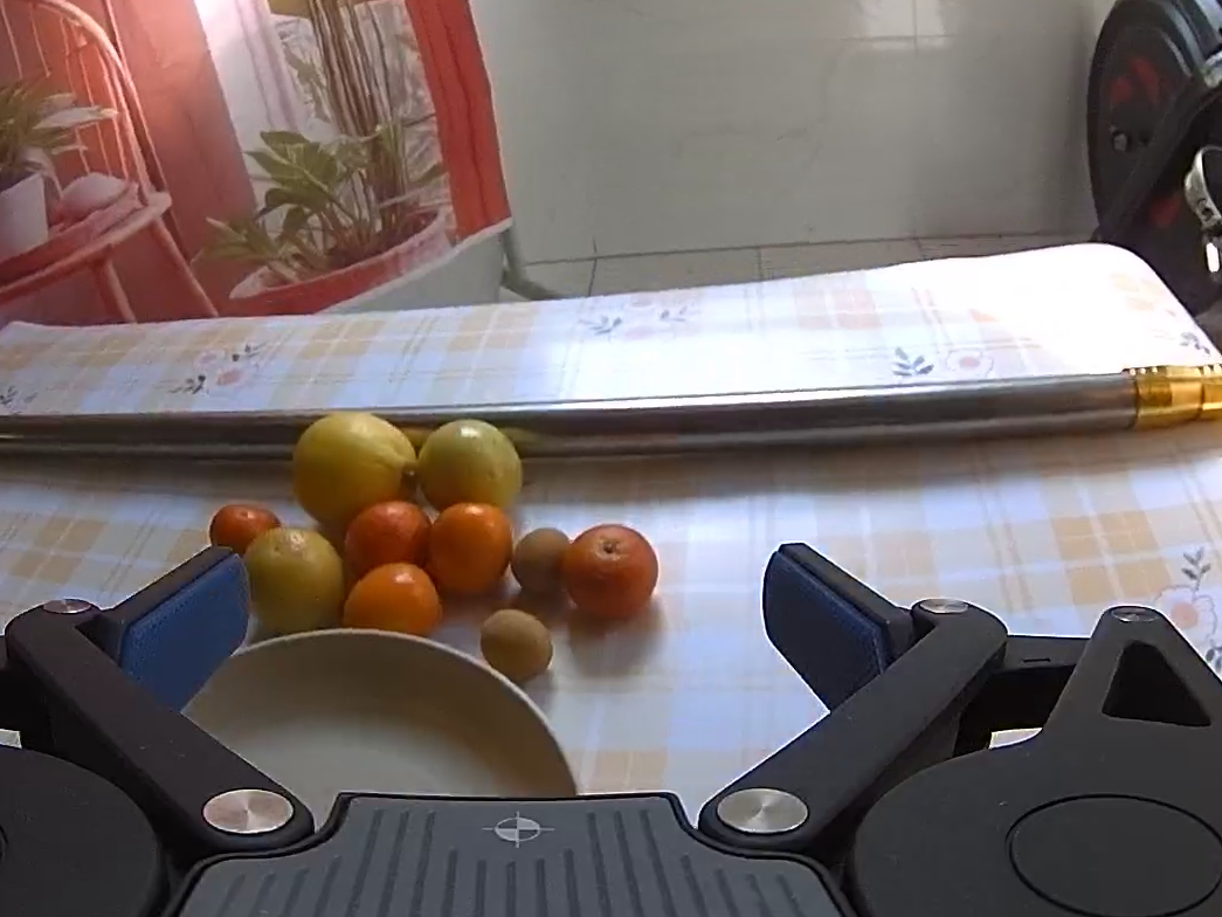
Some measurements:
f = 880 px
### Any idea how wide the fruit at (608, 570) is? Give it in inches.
1.4 in

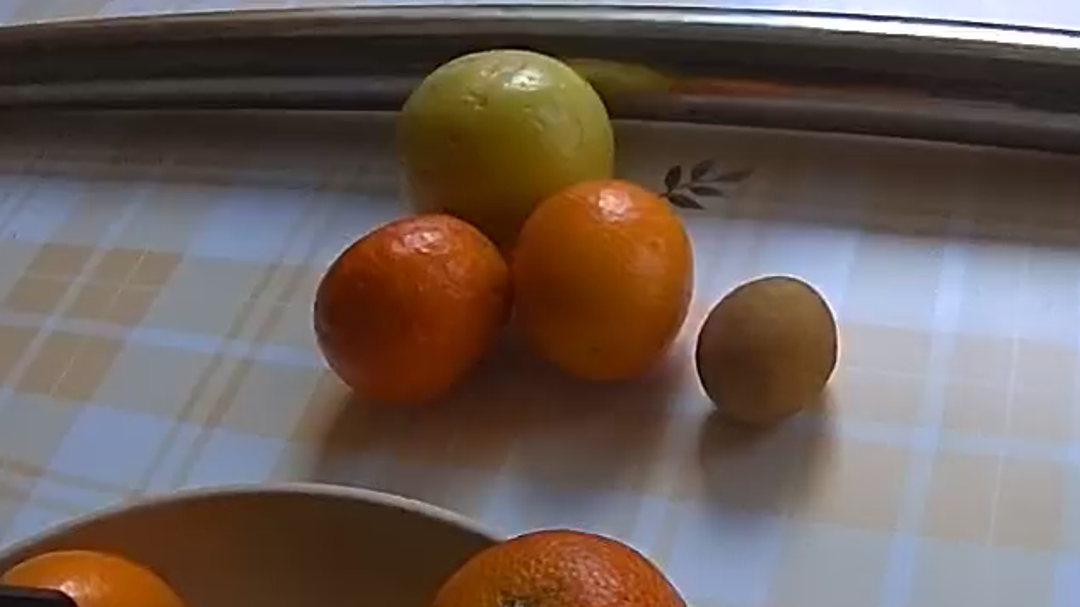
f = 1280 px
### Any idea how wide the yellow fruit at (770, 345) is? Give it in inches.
1.0 in

